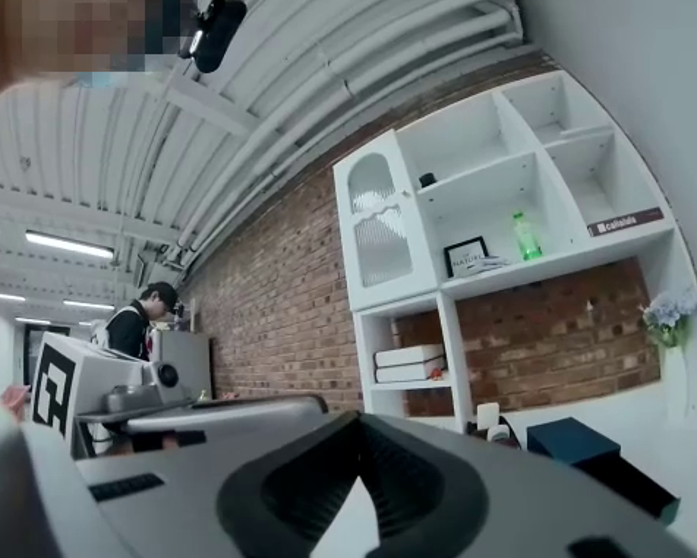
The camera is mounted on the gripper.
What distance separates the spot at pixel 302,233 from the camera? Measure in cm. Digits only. 150.1
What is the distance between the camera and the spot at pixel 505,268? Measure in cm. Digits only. 47.9
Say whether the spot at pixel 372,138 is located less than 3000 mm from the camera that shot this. Yes
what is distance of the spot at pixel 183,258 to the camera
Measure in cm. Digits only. 255.1
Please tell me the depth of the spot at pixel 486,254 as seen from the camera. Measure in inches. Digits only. 27.8
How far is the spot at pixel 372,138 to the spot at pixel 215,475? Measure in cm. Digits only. 159.3
